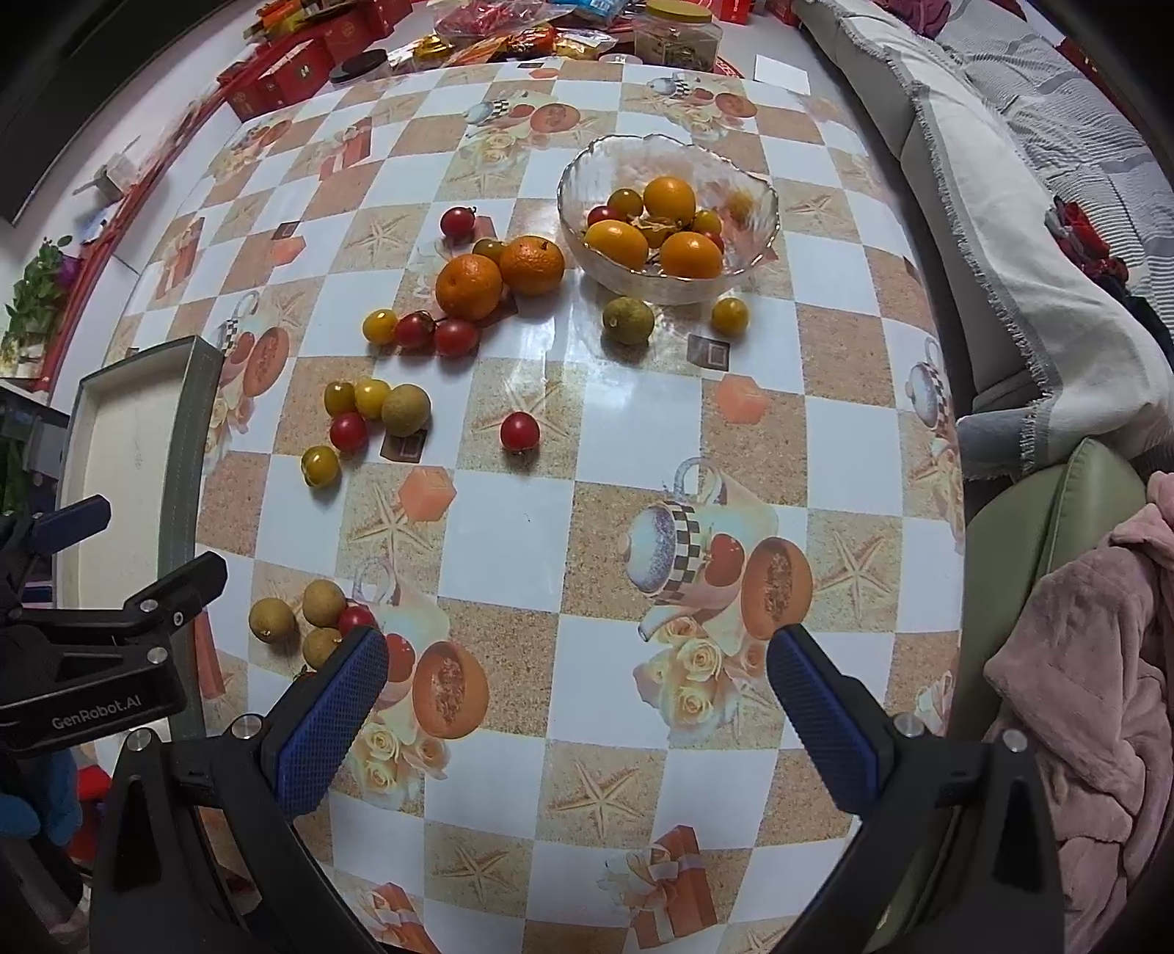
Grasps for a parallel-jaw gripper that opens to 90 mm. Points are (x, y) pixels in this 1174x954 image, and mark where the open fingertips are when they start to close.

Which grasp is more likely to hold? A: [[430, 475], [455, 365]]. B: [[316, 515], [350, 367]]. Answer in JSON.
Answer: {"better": "B", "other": "slips"}

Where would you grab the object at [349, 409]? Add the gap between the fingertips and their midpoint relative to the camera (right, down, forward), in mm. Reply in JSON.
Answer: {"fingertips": [[353, 368], [363, 471]], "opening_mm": 66, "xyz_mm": [-123, -48, 230]}

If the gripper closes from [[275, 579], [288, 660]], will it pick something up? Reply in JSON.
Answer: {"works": true}

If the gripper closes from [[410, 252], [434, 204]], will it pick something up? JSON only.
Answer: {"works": false, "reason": "misses"}

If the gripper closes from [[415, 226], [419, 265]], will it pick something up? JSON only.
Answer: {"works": false, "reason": "misses"}

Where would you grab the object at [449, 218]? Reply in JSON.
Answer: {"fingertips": [[448, 253], [472, 204]]}

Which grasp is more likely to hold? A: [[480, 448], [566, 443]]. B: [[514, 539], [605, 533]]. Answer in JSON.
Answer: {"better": "A", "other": "misses"}

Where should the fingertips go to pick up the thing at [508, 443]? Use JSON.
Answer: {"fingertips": [[484, 453], [559, 419]]}

